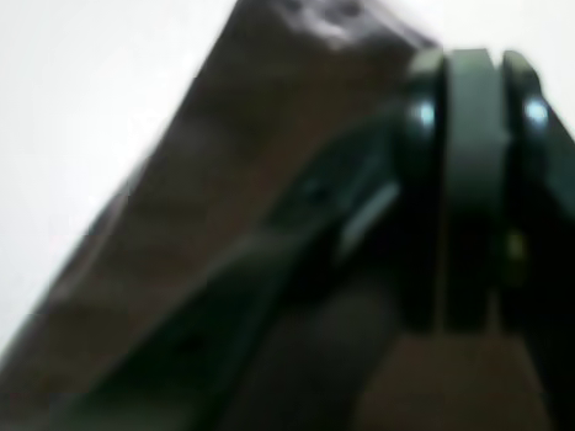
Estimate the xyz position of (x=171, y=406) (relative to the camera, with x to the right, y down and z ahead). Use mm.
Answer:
(-9, 15, 61)

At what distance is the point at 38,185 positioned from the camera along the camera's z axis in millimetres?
302

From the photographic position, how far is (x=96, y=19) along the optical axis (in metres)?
0.330

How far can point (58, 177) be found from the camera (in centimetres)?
30.4

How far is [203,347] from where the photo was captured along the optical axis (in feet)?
0.221

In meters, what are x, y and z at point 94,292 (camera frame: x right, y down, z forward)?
(-0.070, 0.028, 0.288)

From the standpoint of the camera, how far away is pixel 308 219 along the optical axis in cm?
8.3

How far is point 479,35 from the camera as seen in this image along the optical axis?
37.2 cm

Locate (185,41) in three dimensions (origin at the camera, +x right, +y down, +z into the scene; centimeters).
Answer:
(-4.7, -8.4, 33.4)

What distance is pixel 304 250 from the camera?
0.078 metres

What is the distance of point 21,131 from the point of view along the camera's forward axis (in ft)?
1.011

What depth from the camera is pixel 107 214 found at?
300mm
